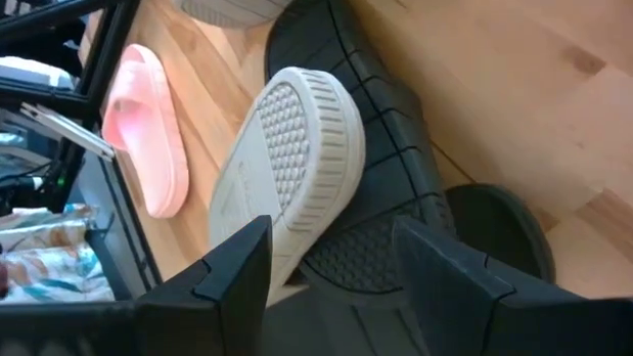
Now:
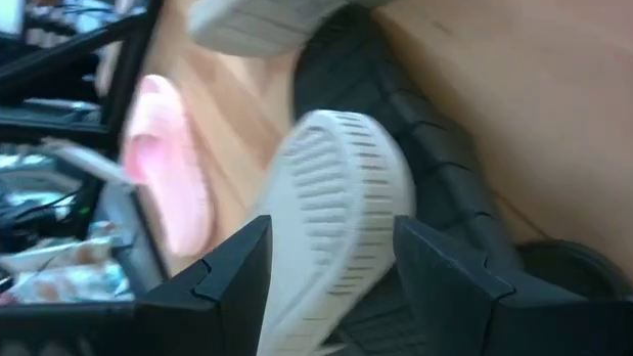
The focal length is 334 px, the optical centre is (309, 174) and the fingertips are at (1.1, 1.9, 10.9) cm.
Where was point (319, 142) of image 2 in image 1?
[286, 96]
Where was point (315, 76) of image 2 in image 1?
[287, 42]
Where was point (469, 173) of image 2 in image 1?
[409, 120]
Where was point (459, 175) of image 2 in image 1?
[400, 120]
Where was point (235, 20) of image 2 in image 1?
out of view
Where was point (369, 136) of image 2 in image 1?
[329, 91]
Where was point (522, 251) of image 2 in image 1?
[452, 193]
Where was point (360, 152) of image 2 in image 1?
[321, 105]
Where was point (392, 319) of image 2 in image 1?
[344, 247]
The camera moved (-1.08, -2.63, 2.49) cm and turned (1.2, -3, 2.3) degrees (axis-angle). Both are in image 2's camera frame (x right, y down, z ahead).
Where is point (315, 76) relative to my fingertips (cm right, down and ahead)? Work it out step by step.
Match in image 1: (287, 42)
Lens distortion: small
Corrected for the turn = (287, 42) rotated by (-1.2, 3, -2.3) degrees = (300, 51)
Shift in y = 51 - 76 = -25 px
Pixels from centre = 51 - 174 = -123 px
Depth = (focal length * move down - pixels from centre * move ahead) / shift = (334 * (-2.63) - (-123) * 2.49) / (-25) = (-878.42 - (-306.27)) / (-25) = -572.15 / (-25) = 22.9 cm
Right of the camera = (x - centre x) * depth / focal length = (315 - 309) * 22.9 / 334 = 0.4 cm
Down from the camera = (y - centre y) * depth / focal length = (76 - 174) * 22.9 / 334 = -6.7 cm
From the fingertips = (right, down, depth) - fingertips = (0.4, -6.7, 22.9) - (1.1, 1.9, 10.9) = (-0.7, -8.6, 12.0) cm
Is that point where the fingertips would close? no
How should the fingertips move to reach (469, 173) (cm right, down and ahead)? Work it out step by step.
Match in image 1: (409, 120)
Lens distortion: small
Corrected for the turn = (409, 120) rotated by (-1.2, 3, -2.3) degrees = (426, 122)
Shift in y = 122 - 173 = -51 px
Pixels from centre = 122 - 174 = -52 px
Depth = (focal length * move down - pixels from centre * move ahead) / shift = (334 * (-2.63) - (-52) * 2.49) / (-51) = (-878.42 - (-129.48)) / (-51) = -748.94 / (-51) = 14.7 cm
Right of the camera = (x - centre x) * depth / focal length = (469 - 309) * 14.7 / 334 = 7.0 cm
Down from the camera = (y - centre y) * depth / focal length = (173 - 174) * 14.7 / 334 = 0.0 cm
From the fingertips = (right, down, depth) - fingertips = (7.0, 0.0, 14.7) - (1.1, 1.9, 10.9) = (5.9, -1.9, 3.8) cm
Is that point where the fingertips would close? no
